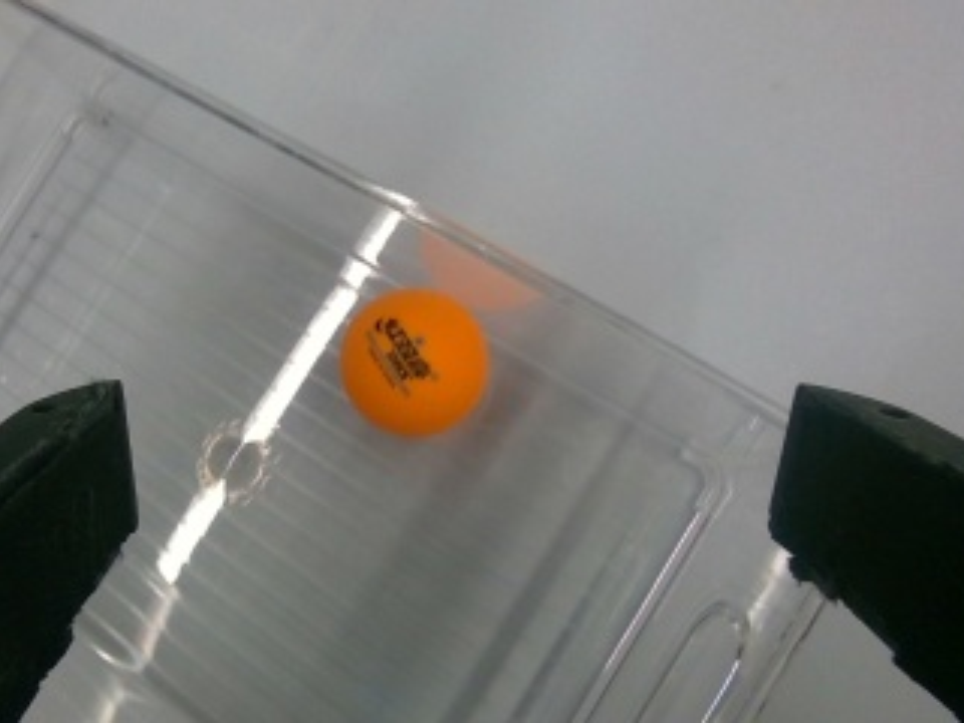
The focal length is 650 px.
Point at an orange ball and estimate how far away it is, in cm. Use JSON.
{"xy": [414, 344], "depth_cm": 16.4}
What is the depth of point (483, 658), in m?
0.19
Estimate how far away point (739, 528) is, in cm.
17.9
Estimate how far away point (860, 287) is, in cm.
18.2
